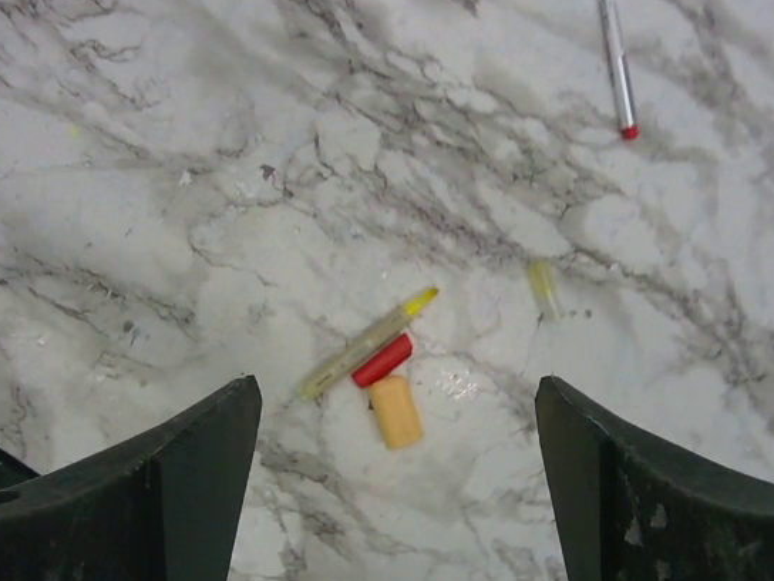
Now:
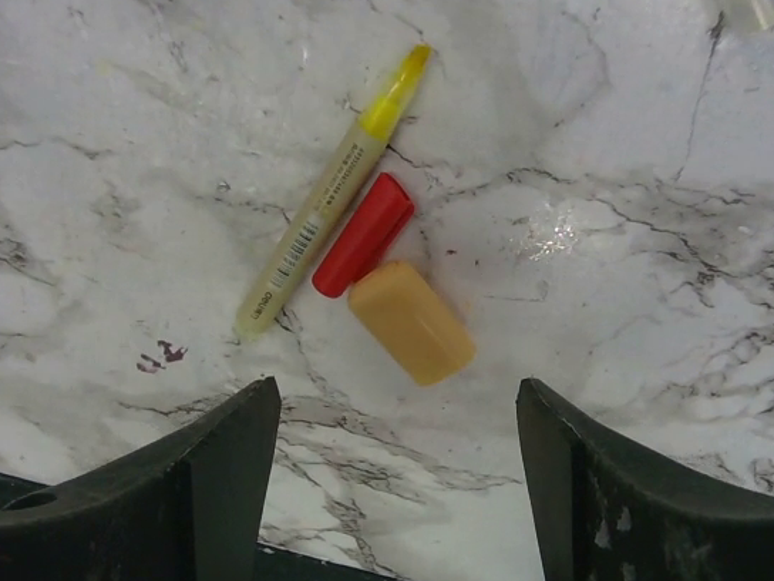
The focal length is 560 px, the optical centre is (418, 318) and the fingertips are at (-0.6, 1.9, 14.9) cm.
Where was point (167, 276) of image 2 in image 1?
[267, 355]
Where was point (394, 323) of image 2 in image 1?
[392, 405]
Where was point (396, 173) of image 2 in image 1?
[408, 336]
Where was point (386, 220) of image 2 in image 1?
[400, 354]
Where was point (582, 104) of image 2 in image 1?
[489, 331]
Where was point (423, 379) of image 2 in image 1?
[396, 443]
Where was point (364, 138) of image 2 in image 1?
[404, 315]
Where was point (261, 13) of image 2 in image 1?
[374, 256]
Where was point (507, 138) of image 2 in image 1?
[457, 336]
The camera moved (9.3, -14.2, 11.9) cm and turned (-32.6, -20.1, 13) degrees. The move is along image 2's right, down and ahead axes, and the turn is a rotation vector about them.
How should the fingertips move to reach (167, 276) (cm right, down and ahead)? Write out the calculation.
In image 1: (267, 355)
Lens distortion: small
Without the rotation = (267, 355) rotated by (32.6, 20.1, -13) degrees = (438, 28)
Shift in x = 438 - 167 = 271 px
Pixels from centre = 438 - 418 = 20 px
Depth = (focal length × move right - pixels from centre × move ahead) / shift = (560 × 9.3 - 20 × 11.9) / 271 = (5208 - 238) / 271 = 4970 / 271 = 18.3 cm
Right of the camera = (x - centre x) × depth / focal length = (167 - 418) × 18.3 / 560 = -8.2 cm
Down from the camera = (y - centre y) × depth / focal length = (276 - 318) × 18.3 / 560 = -1.4 cm
From the fingertips = (right, down, depth) - fingertips = (-8.2, -1.4, 18.3) - (-0.6, 1.9, 14.9) = (-7.6, -3.3, 3.4) cm
Would the fingertips close on that exact spot? no
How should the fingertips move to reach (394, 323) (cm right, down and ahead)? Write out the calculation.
In image 1: (392, 405)
Lens distortion: small
Without the rotation = (392, 405) rotated by (32.6, 20.1, -13) degrees = (587, 45)
Shift in y = 45 - 323 = -278 px
Pixels from centre = 45 - 318 = -273 px
Depth = (focal length × move down - pixels from centre × move ahead) / shift = (560 × (-14.2) - (-273) × 11.9) / (-278) = (-7952 - (-3248.7)) / (-278) = -4703.3 / (-278) = 16.9 cm
Right of the camera = (x - centre x) × depth / focal length = (394 - 418) × 16.9 / 560 = -0.7 cm
Down from the camera = (y - centre y) × depth / focal length = (323 - 318) × 16.9 / 560 = 0.2 cm
From the fingertips = (right, down, depth) - fingertips = (-0.7, 0.2, 16.9) - (-0.6, 1.9, 14.9) = (-0.1, -1.7, 2.0) cm
Would the fingertips close on that exact spot? no
